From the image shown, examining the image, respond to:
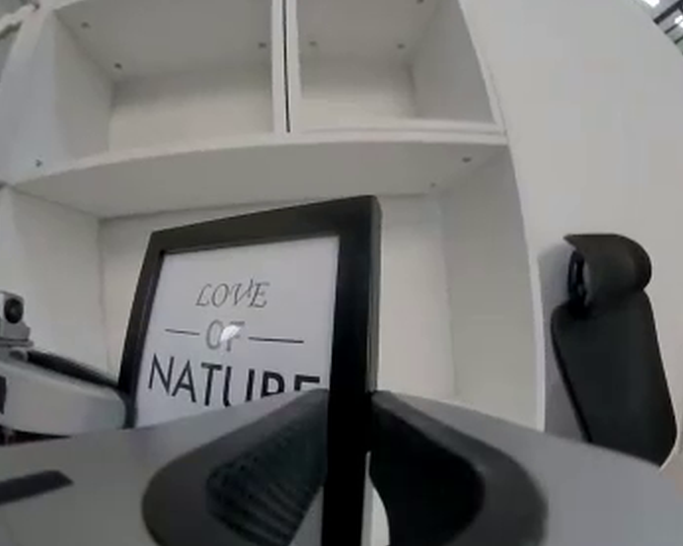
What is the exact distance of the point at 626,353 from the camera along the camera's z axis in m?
0.510

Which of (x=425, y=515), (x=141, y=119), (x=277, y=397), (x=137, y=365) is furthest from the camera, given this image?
(x=141, y=119)

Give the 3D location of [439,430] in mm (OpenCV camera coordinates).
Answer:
(27, 45, 78)

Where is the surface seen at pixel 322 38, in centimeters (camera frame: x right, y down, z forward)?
(-4.2, -46.6, 49.3)

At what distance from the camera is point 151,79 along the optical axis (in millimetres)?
527

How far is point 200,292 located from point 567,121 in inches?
37.26

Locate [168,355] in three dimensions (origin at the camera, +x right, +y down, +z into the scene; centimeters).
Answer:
(-8.9, 4.4, 14.2)

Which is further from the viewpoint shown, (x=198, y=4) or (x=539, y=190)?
(x=539, y=190)

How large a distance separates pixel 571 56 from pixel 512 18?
23.4 cm

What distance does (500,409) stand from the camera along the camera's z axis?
0.433 meters

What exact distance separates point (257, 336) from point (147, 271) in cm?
8.8

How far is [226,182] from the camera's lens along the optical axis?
422 mm

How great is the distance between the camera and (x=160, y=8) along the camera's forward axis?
1.175ft

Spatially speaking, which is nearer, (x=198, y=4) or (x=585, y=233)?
(x=198, y=4)

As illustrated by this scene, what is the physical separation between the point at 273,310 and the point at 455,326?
0.525 metres

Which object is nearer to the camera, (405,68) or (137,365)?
(137,365)

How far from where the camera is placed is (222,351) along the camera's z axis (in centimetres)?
13.2

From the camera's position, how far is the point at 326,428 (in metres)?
0.110

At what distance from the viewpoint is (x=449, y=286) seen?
587mm

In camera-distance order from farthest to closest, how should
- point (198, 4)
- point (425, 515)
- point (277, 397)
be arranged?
point (198, 4) → point (277, 397) → point (425, 515)

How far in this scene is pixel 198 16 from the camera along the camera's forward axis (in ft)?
1.298

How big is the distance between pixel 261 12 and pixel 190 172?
0.337 meters

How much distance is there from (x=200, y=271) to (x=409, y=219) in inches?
19.80
